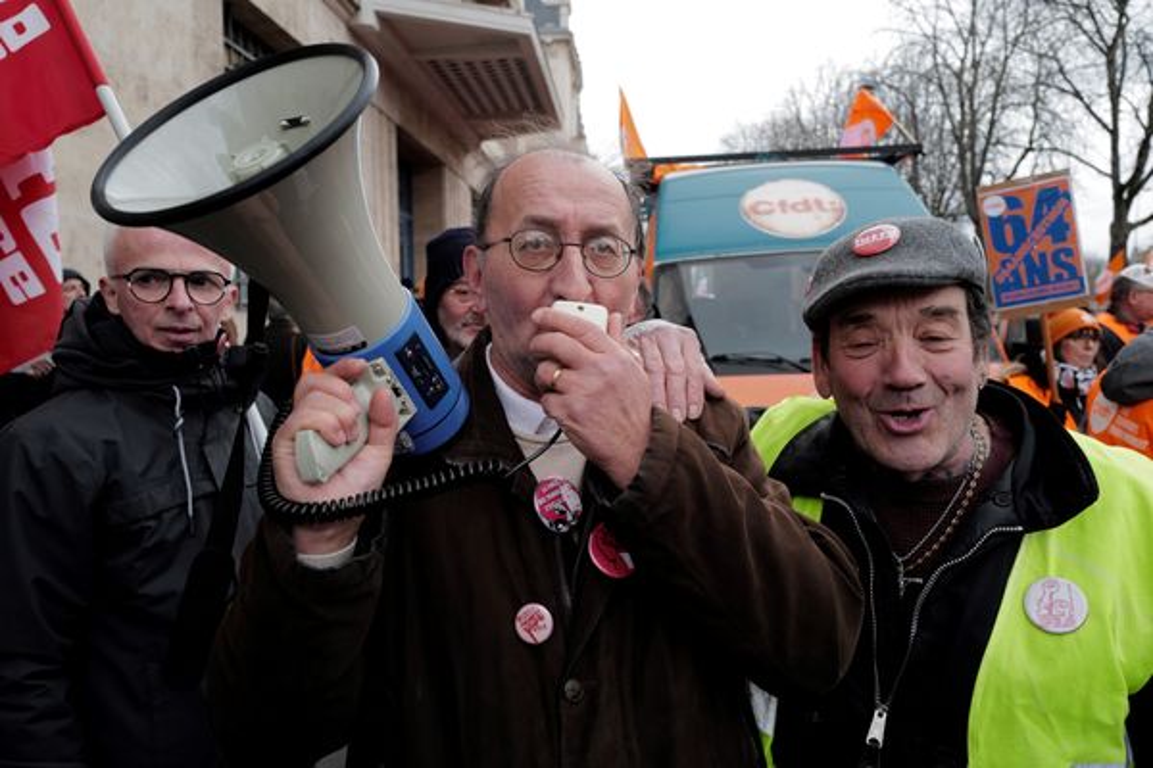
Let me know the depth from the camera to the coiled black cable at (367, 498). 37.6 inches
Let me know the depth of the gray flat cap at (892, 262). 46.6 inches
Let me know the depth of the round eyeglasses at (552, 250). 42.2 inches
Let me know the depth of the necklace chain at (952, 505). 48.3 inches
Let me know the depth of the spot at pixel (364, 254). 38.2 inches
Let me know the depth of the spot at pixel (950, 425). 47.8 inches
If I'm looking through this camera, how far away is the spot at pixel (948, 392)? 47.4 inches
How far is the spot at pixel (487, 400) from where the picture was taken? 43.2 inches
